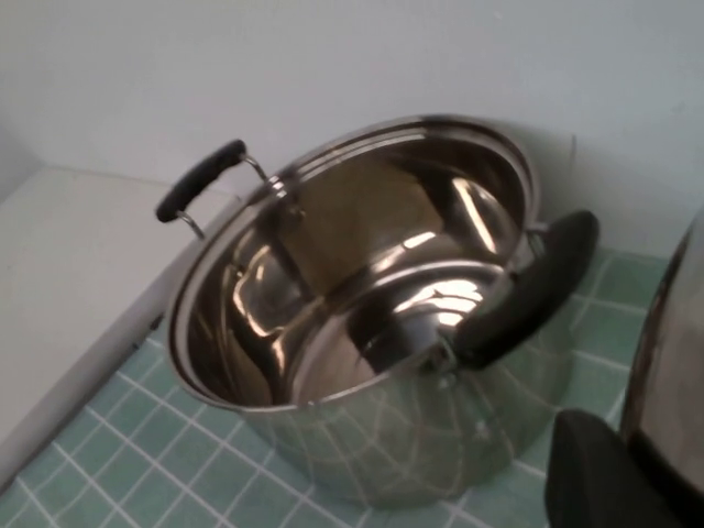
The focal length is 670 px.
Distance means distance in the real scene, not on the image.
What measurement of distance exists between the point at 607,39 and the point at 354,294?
0.832ft

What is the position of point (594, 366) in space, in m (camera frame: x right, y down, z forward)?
(0.144, 0.052, 0.394)

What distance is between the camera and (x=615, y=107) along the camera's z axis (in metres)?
0.364

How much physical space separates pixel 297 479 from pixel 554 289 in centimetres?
24.0

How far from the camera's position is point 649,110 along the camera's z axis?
1.159ft

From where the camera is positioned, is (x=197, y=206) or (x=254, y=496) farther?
(x=197, y=206)

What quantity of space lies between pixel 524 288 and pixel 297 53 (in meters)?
0.283

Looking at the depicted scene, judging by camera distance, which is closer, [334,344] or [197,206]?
[334,344]

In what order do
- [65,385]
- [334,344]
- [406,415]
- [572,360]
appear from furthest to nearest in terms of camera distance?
[65,385], [334,344], [572,360], [406,415]

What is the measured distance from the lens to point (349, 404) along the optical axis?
295mm

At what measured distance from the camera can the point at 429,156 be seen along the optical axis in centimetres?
44.5

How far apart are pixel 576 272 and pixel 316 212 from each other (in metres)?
0.249

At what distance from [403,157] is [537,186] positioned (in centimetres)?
14.0

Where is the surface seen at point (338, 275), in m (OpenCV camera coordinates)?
(-0.009, -0.002, 0.508)

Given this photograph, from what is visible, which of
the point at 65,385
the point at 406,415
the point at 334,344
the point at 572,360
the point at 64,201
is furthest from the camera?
the point at 64,201

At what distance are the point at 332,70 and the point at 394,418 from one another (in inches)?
10.45

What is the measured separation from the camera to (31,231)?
93.5 cm

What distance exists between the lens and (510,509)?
357mm

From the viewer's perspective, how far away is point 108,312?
27.47 inches

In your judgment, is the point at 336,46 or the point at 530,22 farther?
the point at 336,46

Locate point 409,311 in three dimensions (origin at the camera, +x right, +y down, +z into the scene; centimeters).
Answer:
(4.4, 2.5, 49.1)

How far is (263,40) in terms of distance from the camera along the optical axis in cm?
48.3

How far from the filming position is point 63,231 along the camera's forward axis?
88.7 cm
